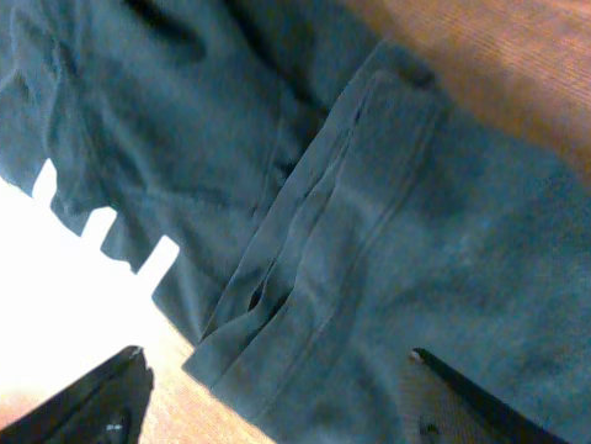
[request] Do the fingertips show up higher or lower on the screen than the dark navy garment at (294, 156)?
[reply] lower
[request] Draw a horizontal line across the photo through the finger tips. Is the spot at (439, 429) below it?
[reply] yes
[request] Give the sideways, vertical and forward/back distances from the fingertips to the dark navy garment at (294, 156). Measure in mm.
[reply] 9 millimetres to the right, then 23 millimetres up, then 103 millimetres forward
